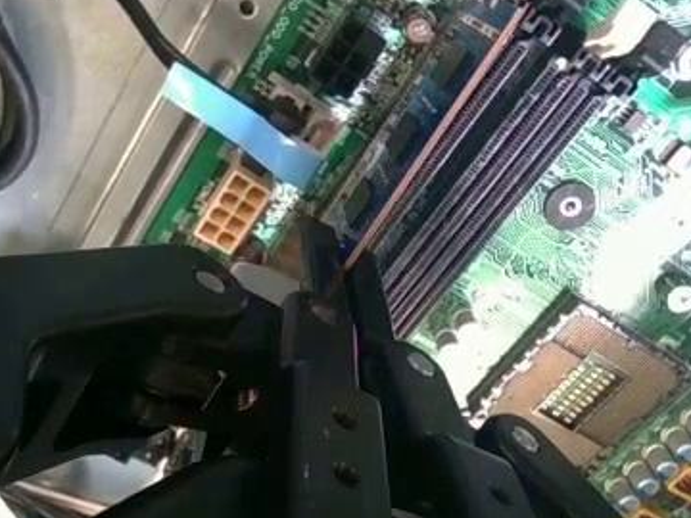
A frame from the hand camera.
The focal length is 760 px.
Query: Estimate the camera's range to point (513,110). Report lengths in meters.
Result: About 0.165 m
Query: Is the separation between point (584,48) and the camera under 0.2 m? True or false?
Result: True
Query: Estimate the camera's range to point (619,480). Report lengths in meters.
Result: About 0.217 m
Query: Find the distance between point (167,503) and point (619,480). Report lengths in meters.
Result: About 0.175 m
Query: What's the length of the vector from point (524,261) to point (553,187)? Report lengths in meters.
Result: About 0.020 m
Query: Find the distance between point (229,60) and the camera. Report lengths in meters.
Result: About 0.171 m
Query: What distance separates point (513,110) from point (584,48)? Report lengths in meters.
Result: About 0.019 m
